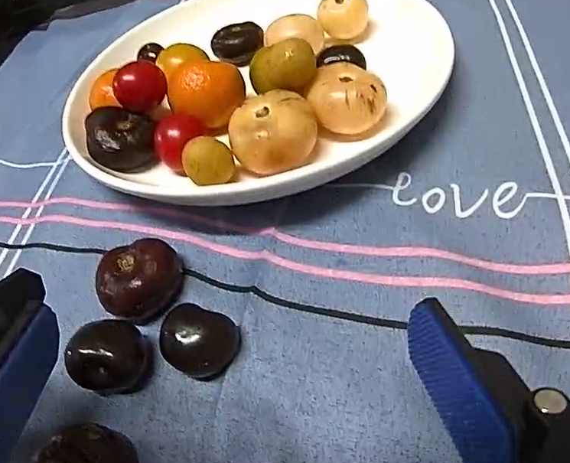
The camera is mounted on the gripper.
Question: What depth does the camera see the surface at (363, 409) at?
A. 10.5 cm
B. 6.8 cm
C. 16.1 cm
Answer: C. 16.1 cm

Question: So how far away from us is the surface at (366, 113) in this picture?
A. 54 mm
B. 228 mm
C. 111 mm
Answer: B. 228 mm

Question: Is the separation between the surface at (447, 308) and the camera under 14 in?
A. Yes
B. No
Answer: A. Yes

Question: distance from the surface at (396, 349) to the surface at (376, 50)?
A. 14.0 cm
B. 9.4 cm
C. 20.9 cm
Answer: C. 20.9 cm

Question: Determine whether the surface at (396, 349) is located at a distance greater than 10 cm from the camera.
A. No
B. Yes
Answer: B. Yes

